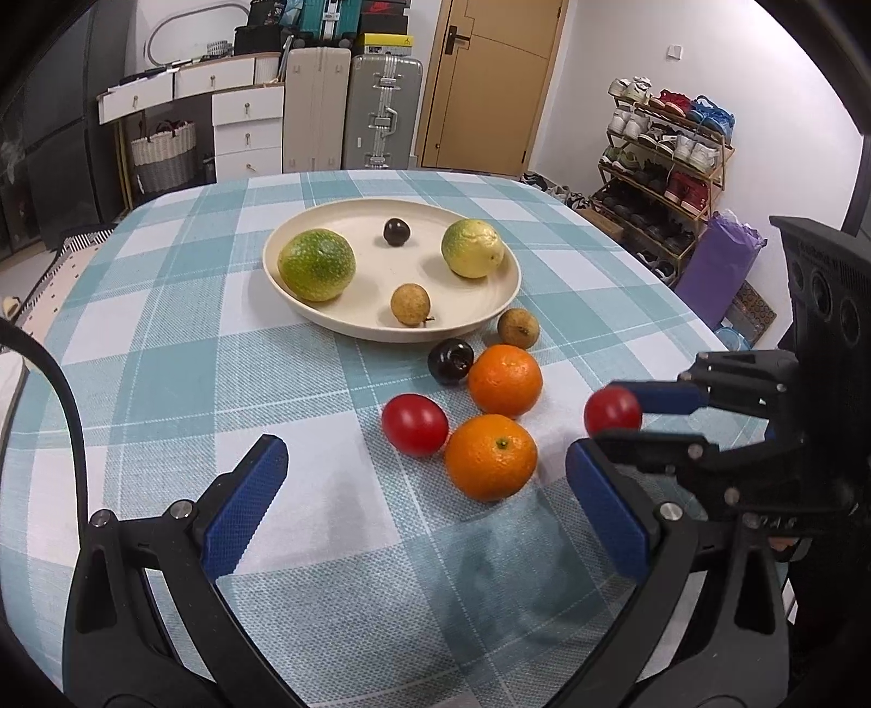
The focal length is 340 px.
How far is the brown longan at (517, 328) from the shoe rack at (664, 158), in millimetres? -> about 1930 mm
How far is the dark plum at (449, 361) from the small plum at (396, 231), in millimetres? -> about 181 mm
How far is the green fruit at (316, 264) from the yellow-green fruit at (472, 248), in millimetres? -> about 136 mm
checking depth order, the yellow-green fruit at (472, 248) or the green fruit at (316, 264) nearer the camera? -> the green fruit
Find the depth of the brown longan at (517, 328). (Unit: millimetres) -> about 248 mm
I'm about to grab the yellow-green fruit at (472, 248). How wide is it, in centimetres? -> about 5.4 cm
